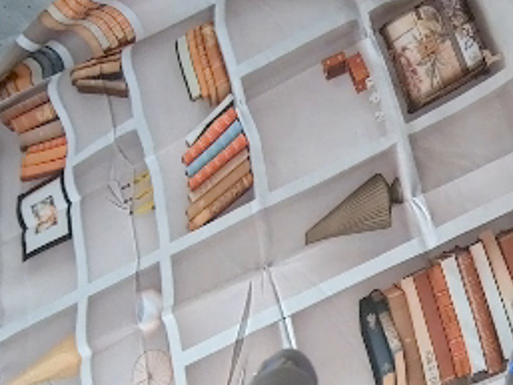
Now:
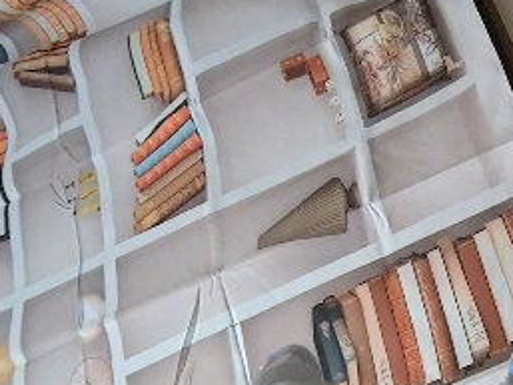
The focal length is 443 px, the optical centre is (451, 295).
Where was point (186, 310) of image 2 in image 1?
[239, 304]
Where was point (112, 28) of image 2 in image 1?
[160, 34]
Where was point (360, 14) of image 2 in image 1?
[398, 11]
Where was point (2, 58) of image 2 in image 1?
[59, 67]
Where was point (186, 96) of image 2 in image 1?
[232, 98]
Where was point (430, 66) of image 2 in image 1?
[468, 60]
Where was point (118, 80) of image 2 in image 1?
[168, 84]
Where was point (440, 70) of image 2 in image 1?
[478, 64]
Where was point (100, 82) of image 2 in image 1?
[151, 87]
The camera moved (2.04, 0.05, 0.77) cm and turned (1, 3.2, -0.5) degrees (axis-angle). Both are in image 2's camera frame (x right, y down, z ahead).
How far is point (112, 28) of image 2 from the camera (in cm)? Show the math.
In image 1: (160, 34)
Lens distortion: small, but non-square pixels can throw off triangulation
Estimated depth ≈ 66.3 cm
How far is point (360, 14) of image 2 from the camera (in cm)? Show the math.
In image 1: (398, 11)
Lens distortion: small, but non-square pixels can throw off triangulation
Estimated depth ≈ 58.9 cm
